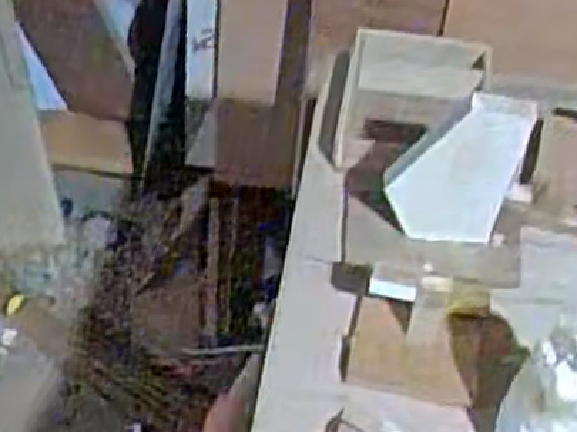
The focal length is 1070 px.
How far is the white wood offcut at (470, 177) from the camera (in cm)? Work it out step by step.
Endpoints: (384, 172), (520, 172)
Actual size ≈ 9.5 cm
Size in the image = 520 − 384 = 136 px
Distance = focal length × actual size / size in the image = 1070 × 9.5 / 136 = 74.7 cm
